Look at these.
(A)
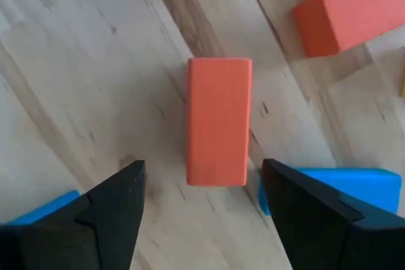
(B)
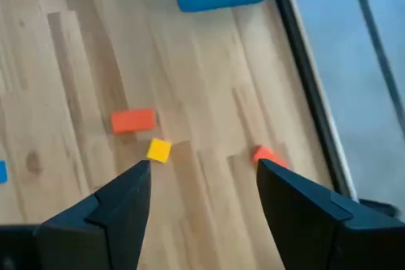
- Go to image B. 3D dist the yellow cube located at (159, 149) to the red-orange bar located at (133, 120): 2.3 in
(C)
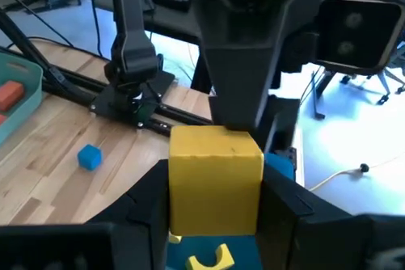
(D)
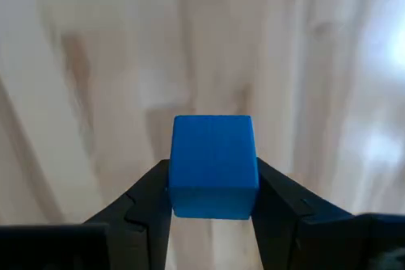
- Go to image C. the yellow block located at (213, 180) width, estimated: 1.2 in
